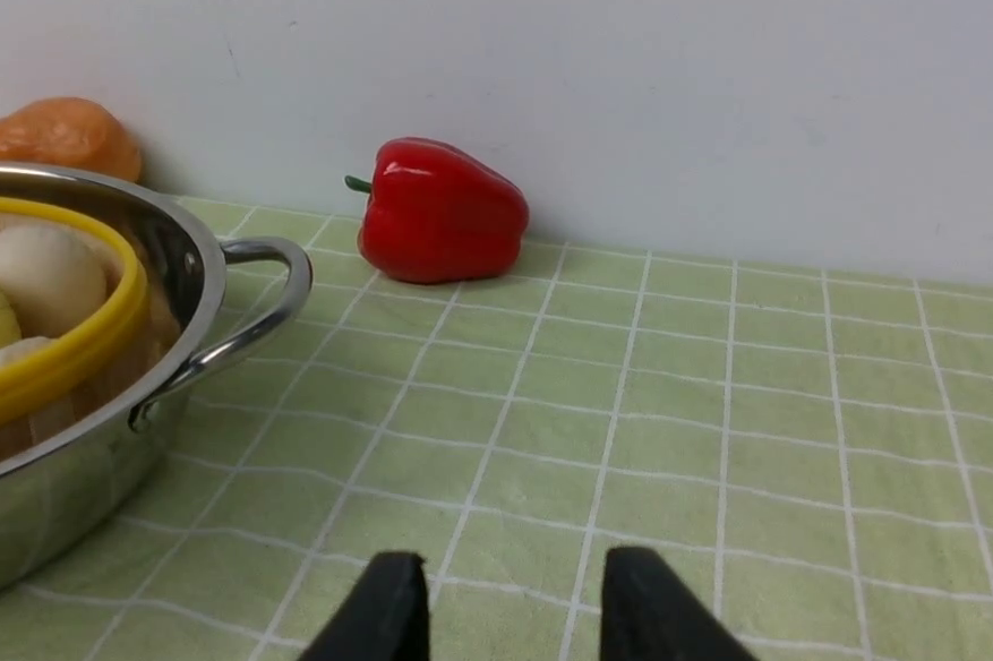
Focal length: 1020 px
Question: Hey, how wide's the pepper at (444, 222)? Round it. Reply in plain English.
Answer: The pepper at (444, 222): about 9 cm.

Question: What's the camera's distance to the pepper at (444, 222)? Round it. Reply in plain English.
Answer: Somewhere near 53 cm.

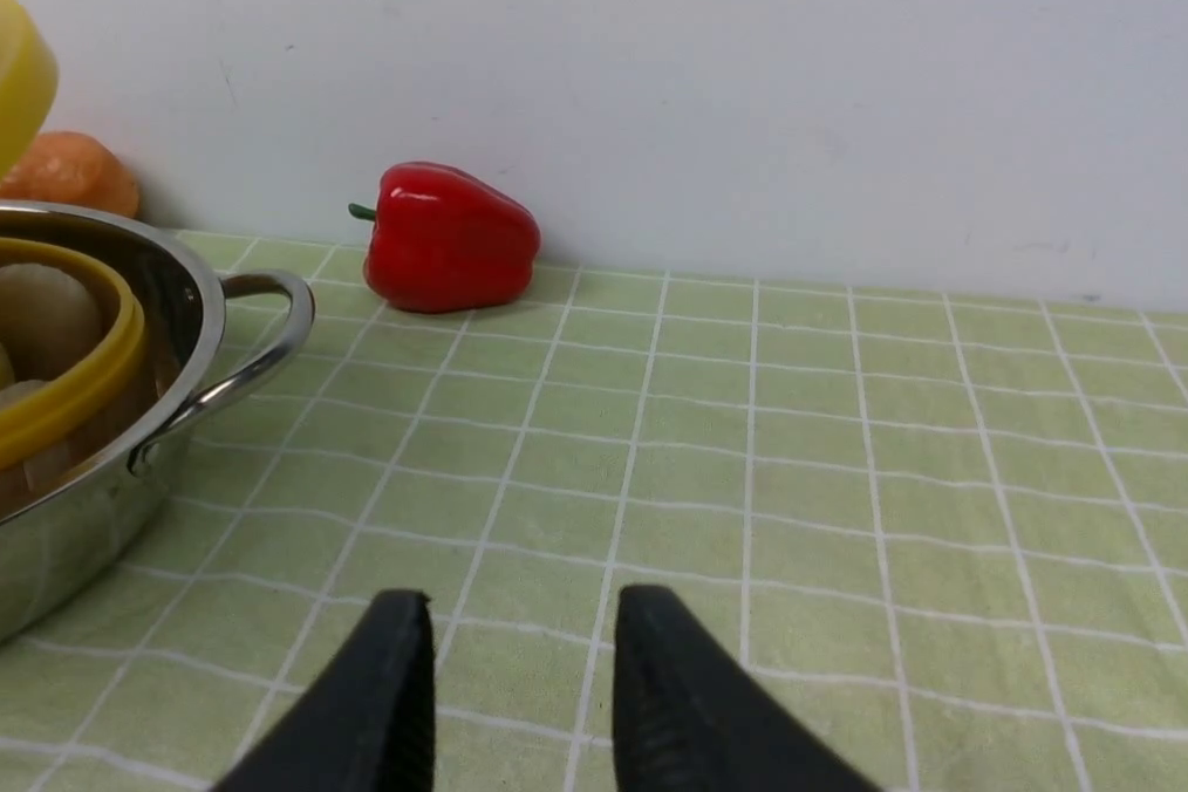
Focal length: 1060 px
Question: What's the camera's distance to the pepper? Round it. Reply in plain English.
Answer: Somewhere near 53 cm.

